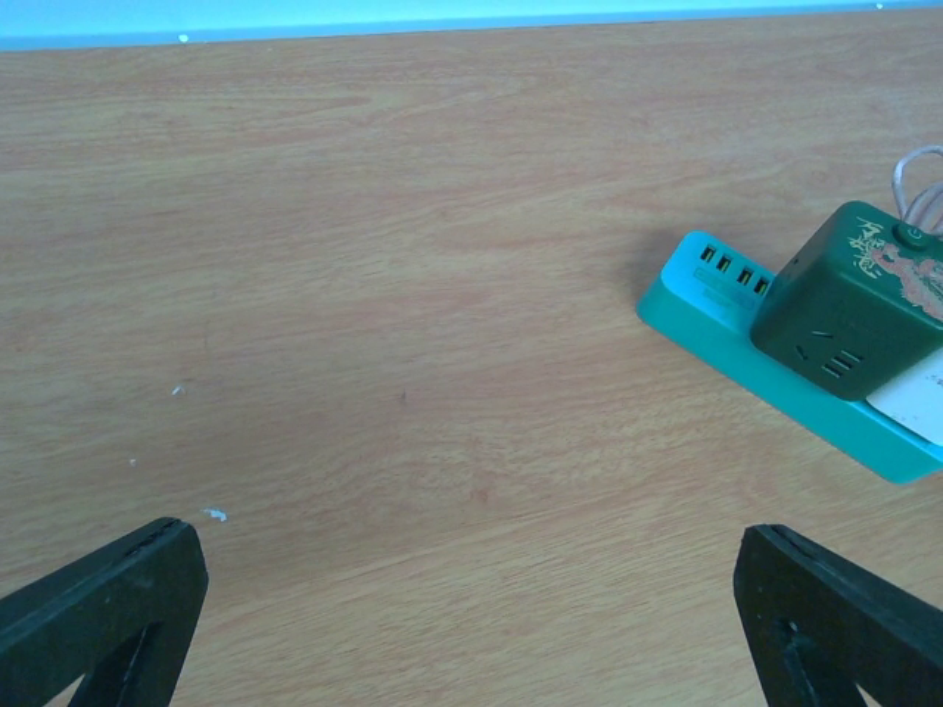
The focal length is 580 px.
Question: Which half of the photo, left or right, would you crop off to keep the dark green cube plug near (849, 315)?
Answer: left

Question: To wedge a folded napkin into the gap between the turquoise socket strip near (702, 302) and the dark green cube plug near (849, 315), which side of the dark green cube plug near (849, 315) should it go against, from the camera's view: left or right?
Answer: left

